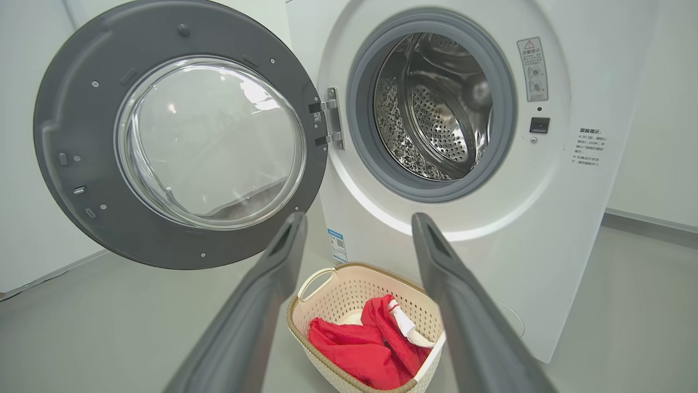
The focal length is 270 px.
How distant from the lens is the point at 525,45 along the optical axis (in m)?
0.344

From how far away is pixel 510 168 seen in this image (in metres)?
0.421

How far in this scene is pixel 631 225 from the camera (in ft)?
2.851

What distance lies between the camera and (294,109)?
1.698 feet

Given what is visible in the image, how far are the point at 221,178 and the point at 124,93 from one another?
0.170 m

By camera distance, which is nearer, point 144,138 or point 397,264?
point 144,138

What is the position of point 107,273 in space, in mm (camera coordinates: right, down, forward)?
(-938, 211, 1012)

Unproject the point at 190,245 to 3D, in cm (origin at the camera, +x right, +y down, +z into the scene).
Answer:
(-27.5, 4.6, 46.3)

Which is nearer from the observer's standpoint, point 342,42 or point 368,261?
point 342,42

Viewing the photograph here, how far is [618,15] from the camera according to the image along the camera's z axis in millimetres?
266

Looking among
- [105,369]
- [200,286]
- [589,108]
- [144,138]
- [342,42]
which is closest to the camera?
[589,108]

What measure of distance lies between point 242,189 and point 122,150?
0.581ft

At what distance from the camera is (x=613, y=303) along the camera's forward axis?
2.051 ft

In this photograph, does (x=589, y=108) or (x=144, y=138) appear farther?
(x=144, y=138)

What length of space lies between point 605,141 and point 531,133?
88 millimetres

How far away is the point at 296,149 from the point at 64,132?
1.120ft

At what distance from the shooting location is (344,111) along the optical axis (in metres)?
0.589

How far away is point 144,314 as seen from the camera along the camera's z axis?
2.629 ft

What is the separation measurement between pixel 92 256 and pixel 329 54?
46.71 inches

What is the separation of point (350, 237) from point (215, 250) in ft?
1.180

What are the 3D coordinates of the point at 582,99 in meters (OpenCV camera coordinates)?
(0.287, -0.147, 0.317)

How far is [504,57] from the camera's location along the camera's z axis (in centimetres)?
36.8

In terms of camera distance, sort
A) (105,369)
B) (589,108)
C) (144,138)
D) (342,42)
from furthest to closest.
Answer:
(105,369)
(342,42)
(144,138)
(589,108)
